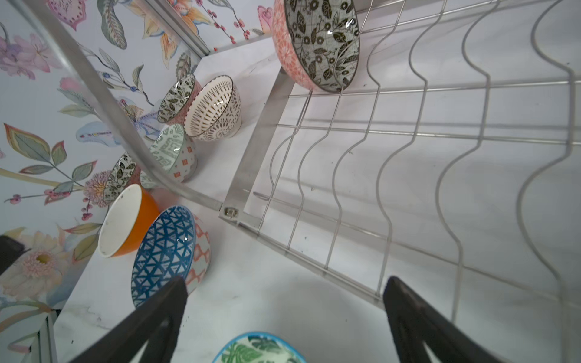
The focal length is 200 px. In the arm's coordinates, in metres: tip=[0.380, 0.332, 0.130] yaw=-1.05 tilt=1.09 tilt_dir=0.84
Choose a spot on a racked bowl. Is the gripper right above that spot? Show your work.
Racked bowl: at (317, 44)
Spot straight below the gripper: (347, 292)
Gap right in the picture ≈ 0.021 m (measured parallel to the ground, though from here the point appears left of the landing spot)
Gap up in the picture ≈ 0.248 m
Picture right, in the arm's axes = (cos(yaw), sin(yaw)) = (cos(-1.05), sin(-1.05)) = (0.498, -0.867)
Picture up, in the arm's axes = (-sin(yaw), cos(yaw)) = (0.867, 0.498)
Move = gap right × picture right + gap up × picture up = 0.021 × (0.498, -0.867) + 0.248 × (0.867, 0.498) = (0.225, 0.105) m
Target = tip + move = (0.380, 0.332) + (0.225, 0.105) = (0.605, 0.437) m
Length of the move = √(0.225² + 0.105²) = 0.248 m
Lined up (within 0.02 m)? 0.248 ≥ 0.02, so no
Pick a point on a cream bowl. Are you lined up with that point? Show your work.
Cream bowl: at (126, 220)
Spot straight below the gripper: (347, 292)
Gap right in the picture ≈ -0.391 m
Gap up in the picture ≈ 0.117 m
Picture right, in the arm's axes = (cos(yaw), sin(yaw)) = (cos(-1.05), sin(-1.05)) = (0.498, -0.867)
Picture up, in the arm's axes = (-sin(yaw), cos(yaw)) = (0.867, 0.498)
Move = gap right × picture right + gap up × picture up = -0.391 × (0.498, -0.867) + 0.117 × (0.867, 0.498) = (-0.093, 0.397) m
Target = tip + move = (0.380, 0.332) + (-0.093, 0.397) = (0.287, 0.729) m
Length of the move = √((-0.093)² + 0.397²) = 0.408 m
Lined up (within 0.02 m)? 0.408 ≥ 0.02, so no
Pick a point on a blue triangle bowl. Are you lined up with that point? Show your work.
Blue triangle bowl: at (163, 254)
Spot straight below the gripper: (347, 292)
Gap right in the picture ≈ -0.251 m
Gap up in the picture ≈ 0.048 m
Picture right, in the arm's axes = (cos(yaw), sin(yaw)) = (cos(-1.05), sin(-1.05)) = (0.498, -0.867)
Picture up, in the arm's axes = (-sin(yaw), cos(yaw)) = (0.867, 0.498)
Move = gap right × picture right + gap up × picture up = -0.251 × (0.498, -0.867) + 0.048 × (0.867, 0.498) = (-0.083, 0.242) m
Target = tip + move = (0.380, 0.332) + (-0.083, 0.242) = (0.297, 0.574) m
Length of the move = √((-0.083)² + 0.242²) = 0.256 m
Lined up (within 0.02 m)? 0.256 ≥ 0.02, so no
